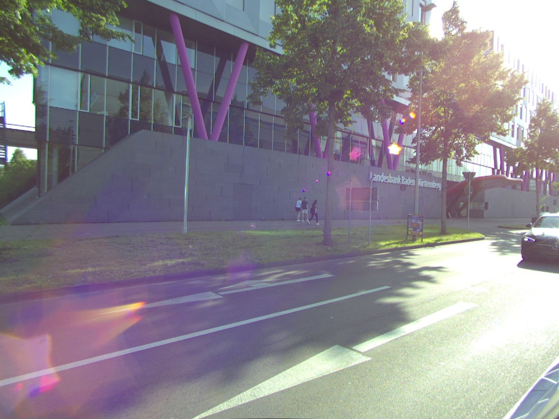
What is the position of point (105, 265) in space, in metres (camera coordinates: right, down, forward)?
(-3.82, 1.19, 7.59)

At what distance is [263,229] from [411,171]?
85.1 ft

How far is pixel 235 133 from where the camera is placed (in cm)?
2503

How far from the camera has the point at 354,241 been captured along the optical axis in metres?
13.8

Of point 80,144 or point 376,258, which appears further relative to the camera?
point 80,144

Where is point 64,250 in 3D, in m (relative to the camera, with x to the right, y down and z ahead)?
(-5.94, 1.09, 9.49)

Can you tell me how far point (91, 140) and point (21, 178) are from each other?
14.4 metres

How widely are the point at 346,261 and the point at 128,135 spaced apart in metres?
15.6

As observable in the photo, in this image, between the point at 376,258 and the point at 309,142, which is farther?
the point at 309,142

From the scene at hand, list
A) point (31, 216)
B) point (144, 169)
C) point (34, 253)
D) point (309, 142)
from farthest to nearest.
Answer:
1. point (309, 142)
2. point (144, 169)
3. point (31, 216)
4. point (34, 253)

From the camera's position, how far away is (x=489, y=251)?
1209 centimetres

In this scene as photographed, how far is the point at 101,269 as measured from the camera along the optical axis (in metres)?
7.08

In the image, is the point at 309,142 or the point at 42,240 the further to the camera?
the point at 309,142

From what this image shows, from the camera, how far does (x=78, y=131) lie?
18.9 meters

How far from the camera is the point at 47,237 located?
11.6 metres

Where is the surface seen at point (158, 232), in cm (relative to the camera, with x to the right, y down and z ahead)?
(-498, 92, 1427)

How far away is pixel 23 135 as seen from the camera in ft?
107

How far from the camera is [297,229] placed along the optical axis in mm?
18304

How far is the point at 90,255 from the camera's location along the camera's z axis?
349 inches

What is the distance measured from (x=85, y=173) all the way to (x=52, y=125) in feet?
12.0

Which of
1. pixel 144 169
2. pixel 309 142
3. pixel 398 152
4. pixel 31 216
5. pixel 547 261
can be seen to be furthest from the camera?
pixel 398 152

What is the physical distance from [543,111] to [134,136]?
35.5m

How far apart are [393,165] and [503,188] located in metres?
32.4
